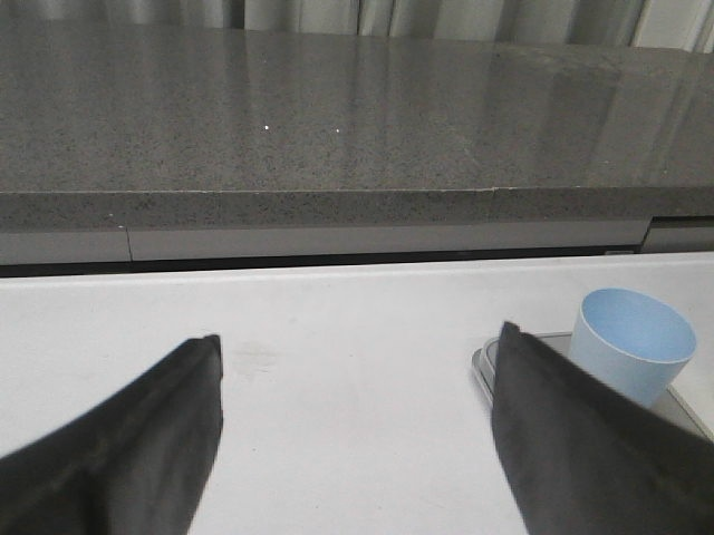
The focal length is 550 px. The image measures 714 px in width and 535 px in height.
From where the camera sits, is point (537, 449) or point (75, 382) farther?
point (75, 382)

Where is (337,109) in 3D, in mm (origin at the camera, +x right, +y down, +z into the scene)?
(-27, -176, 726)

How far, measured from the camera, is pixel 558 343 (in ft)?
1.521

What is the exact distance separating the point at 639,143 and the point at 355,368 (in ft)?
1.620

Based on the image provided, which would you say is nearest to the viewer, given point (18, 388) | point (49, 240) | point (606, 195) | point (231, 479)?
point (231, 479)

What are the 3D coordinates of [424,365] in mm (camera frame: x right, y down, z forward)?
(59, 109, 486)

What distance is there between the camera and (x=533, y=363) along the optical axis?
100 millimetres

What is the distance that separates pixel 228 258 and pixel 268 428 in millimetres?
211

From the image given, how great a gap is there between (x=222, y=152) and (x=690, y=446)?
56.5cm

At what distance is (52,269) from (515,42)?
0.971 metres

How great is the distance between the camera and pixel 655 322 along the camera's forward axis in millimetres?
385

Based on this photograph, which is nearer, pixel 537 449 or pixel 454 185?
pixel 537 449

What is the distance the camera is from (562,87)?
0.885m

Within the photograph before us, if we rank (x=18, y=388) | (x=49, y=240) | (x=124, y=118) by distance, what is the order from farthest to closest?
(x=124, y=118) > (x=49, y=240) > (x=18, y=388)

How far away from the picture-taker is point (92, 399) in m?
0.429

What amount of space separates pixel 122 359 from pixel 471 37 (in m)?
0.952

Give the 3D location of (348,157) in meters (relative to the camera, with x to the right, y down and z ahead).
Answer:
(-0.010, -0.094, 0.604)

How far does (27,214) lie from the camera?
0.501 m

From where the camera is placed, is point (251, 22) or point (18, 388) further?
point (251, 22)

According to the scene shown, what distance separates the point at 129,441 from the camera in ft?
0.251

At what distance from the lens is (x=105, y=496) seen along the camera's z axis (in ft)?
0.232

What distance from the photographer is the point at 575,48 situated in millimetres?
1123

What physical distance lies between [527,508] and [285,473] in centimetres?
32.3
